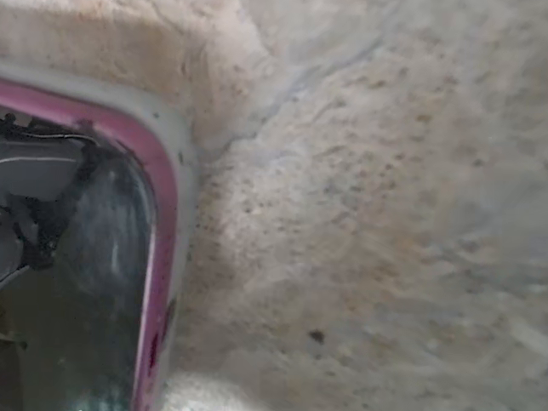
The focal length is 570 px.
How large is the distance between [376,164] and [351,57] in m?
0.015

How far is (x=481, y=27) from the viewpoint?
0.084 meters

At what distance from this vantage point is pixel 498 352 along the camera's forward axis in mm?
98

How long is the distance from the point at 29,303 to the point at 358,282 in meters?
0.054

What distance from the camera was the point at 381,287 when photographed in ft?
0.324

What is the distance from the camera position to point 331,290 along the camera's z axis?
10.1cm

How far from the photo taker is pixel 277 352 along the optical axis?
10.7cm

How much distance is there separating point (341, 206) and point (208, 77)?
0.092 ft

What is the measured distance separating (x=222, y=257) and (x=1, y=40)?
0.057 m

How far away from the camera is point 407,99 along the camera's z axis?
8.9 centimetres

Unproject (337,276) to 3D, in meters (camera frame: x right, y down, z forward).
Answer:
(0.008, 0.011, 0.100)

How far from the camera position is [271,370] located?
10.9 centimetres

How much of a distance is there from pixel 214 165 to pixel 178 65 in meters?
0.017

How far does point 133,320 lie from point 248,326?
0.025 metres

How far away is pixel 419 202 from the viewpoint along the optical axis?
0.093 m

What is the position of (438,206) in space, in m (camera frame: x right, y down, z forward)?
(0.021, 0.000, 0.093)

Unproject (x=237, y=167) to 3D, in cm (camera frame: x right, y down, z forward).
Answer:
(-0.7, -0.6, 9.7)

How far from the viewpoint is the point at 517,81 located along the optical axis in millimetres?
86
